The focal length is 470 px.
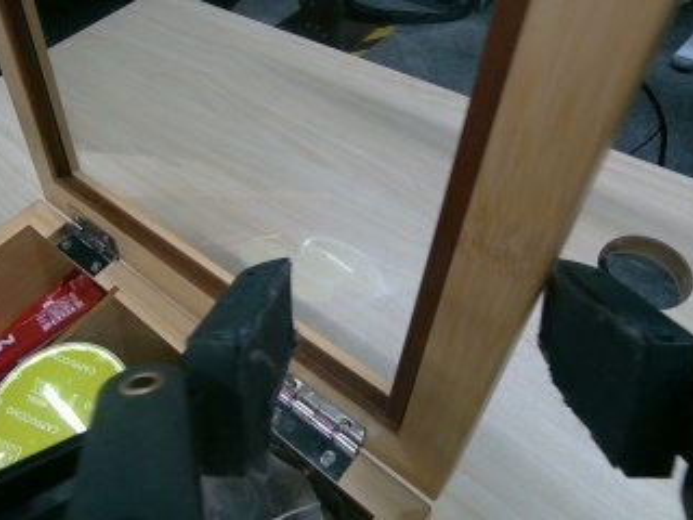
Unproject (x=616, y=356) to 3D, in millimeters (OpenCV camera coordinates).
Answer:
(42, 15, 70)

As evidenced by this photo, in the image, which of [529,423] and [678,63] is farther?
[678,63]

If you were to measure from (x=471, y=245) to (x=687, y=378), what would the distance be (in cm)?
4.2

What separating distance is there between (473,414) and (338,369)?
0.160ft

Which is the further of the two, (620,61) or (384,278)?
(384,278)

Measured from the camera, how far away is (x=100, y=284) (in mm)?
203

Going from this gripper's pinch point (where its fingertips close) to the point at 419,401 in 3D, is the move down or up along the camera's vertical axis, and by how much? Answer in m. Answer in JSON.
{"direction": "down", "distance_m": 0.032}

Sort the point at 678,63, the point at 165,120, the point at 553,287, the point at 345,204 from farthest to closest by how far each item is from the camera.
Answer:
the point at 678,63, the point at 165,120, the point at 345,204, the point at 553,287

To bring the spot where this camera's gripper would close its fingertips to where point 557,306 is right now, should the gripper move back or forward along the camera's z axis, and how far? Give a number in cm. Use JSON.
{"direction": "back", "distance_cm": 2.6}

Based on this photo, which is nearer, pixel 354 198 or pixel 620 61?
pixel 620 61

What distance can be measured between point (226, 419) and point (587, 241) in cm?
25.8

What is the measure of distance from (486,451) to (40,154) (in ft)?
0.799

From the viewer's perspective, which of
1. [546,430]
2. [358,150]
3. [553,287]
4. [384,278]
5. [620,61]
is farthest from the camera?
[358,150]

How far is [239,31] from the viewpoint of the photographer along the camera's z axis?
45.2cm

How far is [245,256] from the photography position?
296 mm

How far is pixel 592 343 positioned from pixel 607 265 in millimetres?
216

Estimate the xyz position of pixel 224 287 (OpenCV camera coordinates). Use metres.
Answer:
(-0.044, 0.010, 0.174)

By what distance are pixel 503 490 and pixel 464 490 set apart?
0.017 metres

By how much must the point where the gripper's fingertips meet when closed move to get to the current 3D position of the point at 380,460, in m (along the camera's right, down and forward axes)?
(-0.005, 0.057, 0.037)

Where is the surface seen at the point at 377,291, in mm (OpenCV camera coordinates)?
(18, 18, 270)

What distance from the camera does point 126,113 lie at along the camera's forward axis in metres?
0.397

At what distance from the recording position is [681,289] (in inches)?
9.74

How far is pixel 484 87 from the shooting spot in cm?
7.6

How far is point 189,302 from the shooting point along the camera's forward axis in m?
0.186

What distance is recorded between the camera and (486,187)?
0.278 feet

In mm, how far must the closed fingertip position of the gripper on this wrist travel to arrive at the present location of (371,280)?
163

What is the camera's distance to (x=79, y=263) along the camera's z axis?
0.217 m
